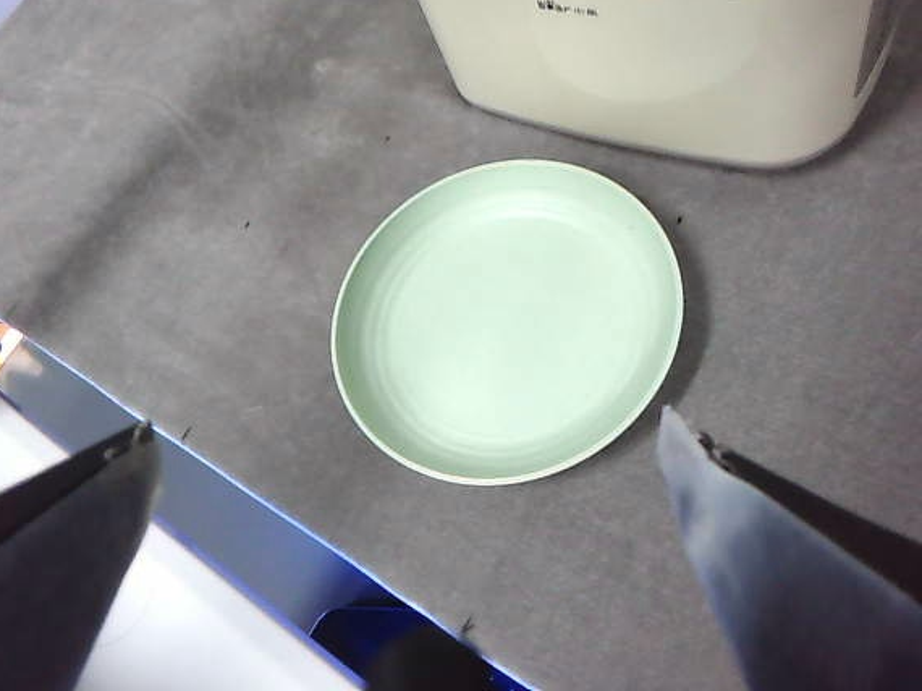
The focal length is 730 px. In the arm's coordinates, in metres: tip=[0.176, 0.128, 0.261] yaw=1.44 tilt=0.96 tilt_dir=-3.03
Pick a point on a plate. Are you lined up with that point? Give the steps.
Plate: at (510, 321)
Going straight down, the gripper lands at: (583, 632)
Error right in the image ≈ -0.023 m
Error up in the image ≈ 0.165 m
Image right, in the arm's axes = (cos(yaw), sin(yaw)) = (cos(1.44), sin(1.44)) = (0.130, 0.991)
Image up, in the arm's axes = (-sin(yaw), cos(yaw)) = (-0.991, 0.130)
Move = error right · image right + error up · image up = -0.023 · (0.130, 0.991) + 0.165 · (-0.991, 0.130) = (-0.167, -0.001) m
Target = tip + move = (0.176, 0.128) + (-0.167, -0.001) = (0.009, 0.127) m
Length of the move = √((-0.167)² + (-0.001)²) = 0.167 m
Lined up (within 0.02 m)? 0.167 ≥ 0.02, so no
